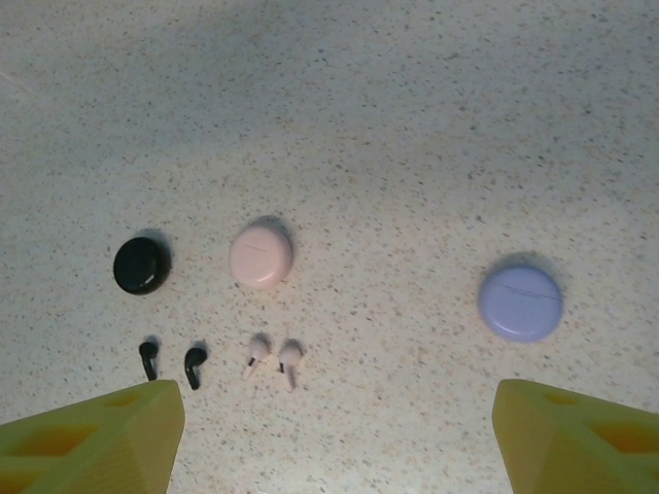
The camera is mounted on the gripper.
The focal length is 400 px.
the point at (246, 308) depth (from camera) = 32 centimetres
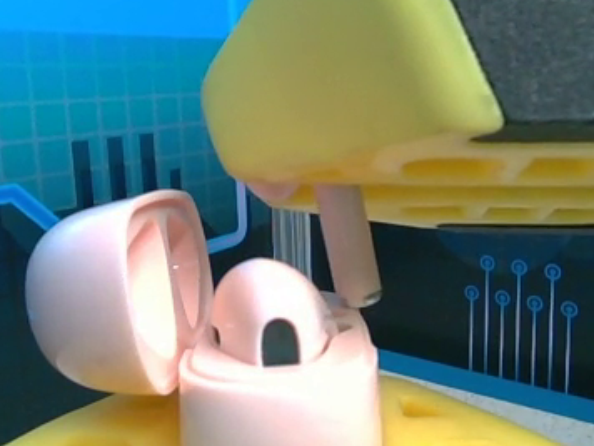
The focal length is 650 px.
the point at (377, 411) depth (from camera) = 6 centimetres
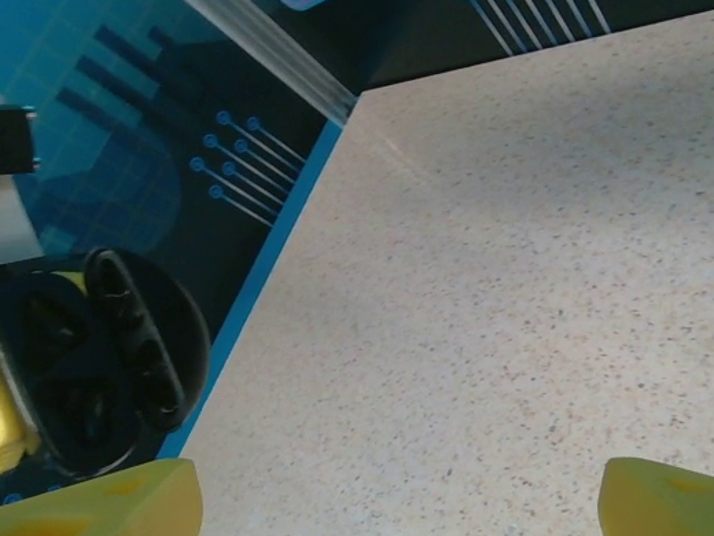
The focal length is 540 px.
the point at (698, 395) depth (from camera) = 29 centimetres
